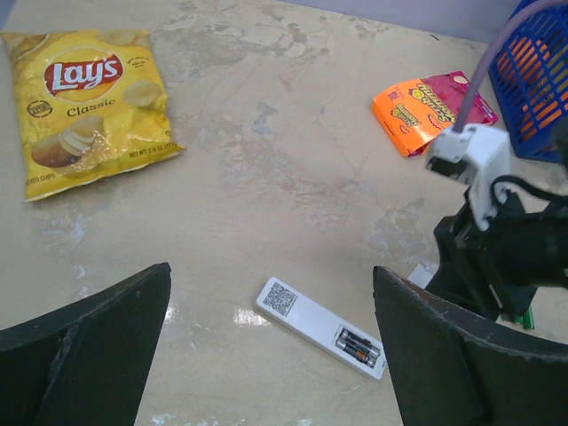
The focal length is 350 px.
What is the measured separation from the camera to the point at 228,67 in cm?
50.2

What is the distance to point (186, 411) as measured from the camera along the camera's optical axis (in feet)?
1.038

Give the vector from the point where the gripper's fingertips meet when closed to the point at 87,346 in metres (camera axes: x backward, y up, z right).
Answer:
(0.063, -0.008, -0.042)

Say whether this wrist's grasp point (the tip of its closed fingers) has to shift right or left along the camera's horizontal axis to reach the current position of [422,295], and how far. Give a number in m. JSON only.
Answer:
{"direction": "right", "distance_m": 0.049}

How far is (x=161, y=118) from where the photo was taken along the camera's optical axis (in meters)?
0.407

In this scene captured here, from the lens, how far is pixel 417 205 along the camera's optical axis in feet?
1.539

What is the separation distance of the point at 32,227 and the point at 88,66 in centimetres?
20.4

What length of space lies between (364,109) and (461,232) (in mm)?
312

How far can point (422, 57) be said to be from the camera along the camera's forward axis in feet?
1.989

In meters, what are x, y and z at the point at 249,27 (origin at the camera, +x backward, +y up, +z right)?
(-0.547, 0.300, -0.063)

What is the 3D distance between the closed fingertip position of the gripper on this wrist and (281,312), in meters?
0.216

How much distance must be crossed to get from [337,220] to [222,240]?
0.144 metres

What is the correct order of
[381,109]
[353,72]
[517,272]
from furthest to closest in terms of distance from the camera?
[353,72], [381,109], [517,272]

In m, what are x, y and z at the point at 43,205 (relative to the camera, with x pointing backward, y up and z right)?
(-0.365, 0.011, -0.263)

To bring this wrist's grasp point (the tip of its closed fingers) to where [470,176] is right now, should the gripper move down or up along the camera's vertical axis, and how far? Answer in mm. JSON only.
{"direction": "up", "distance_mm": 53}

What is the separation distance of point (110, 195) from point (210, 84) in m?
0.208

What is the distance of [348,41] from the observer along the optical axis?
1.911ft

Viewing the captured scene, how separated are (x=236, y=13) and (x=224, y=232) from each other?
1.246ft

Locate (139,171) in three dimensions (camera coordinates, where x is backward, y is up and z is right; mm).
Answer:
(-405, 52, -176)

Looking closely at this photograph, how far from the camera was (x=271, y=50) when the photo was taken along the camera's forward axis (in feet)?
1.757

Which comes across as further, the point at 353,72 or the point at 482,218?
the point at 353,72

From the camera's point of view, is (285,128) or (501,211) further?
(285,128)

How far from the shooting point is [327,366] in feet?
1.175

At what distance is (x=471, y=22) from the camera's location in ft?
2.068

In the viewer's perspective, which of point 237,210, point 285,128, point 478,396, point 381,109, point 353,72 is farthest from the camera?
point 353,72

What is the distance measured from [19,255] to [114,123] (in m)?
0.164

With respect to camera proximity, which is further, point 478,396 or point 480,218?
point 480,218
